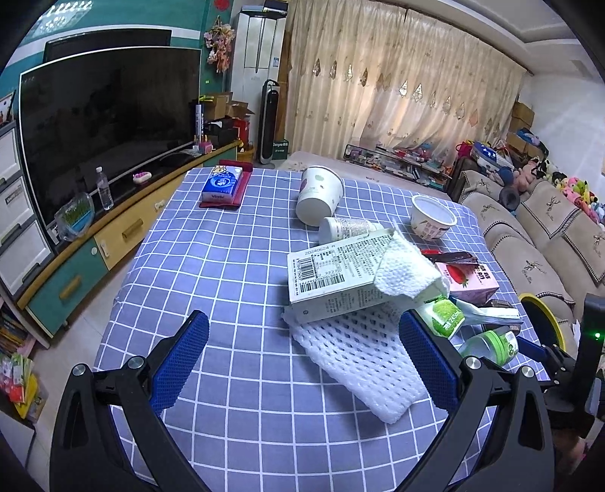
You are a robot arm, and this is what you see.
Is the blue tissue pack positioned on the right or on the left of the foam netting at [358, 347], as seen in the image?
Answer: Left.
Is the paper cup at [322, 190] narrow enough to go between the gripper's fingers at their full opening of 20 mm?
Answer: Nope.
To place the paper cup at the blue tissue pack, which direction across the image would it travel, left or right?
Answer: Left.
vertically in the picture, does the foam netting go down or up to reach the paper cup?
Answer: Up.
